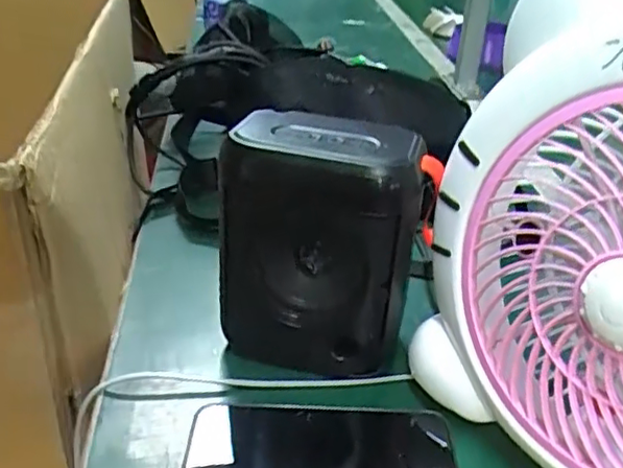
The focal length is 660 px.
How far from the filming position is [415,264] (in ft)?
1.73

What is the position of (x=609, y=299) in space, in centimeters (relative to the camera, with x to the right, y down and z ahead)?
(12.9, 2.8, 28.2)

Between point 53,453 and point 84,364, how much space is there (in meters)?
0.08

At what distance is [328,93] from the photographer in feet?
2.10

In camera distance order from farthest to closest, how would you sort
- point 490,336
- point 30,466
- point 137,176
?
point 137,176, point 30,466, point 490,336

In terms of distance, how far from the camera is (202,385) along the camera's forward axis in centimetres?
42.2

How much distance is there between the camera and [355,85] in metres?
0.64

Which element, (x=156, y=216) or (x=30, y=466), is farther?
(x=156, y=216)

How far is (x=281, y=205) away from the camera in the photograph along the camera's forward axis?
1.326 feet

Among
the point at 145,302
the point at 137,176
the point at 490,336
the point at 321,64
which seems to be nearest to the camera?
the point at 490,336

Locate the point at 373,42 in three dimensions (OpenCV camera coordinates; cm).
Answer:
(8.9, -27.6, 94.7)

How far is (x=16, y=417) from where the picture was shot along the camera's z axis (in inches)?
16.97

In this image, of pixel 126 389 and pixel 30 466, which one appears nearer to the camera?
pixel 126 389

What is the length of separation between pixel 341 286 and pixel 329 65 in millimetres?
257

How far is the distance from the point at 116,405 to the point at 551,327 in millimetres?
262

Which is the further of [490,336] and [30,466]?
[30,466]

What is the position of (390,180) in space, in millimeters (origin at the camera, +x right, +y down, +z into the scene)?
(45, -30, 371)

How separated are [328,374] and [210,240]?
0.20 metres

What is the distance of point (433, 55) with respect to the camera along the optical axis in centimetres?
105.1

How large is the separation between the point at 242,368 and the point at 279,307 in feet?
0.15

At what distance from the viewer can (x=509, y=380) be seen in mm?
351

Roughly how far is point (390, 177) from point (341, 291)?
0.267ft

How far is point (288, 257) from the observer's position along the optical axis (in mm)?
421
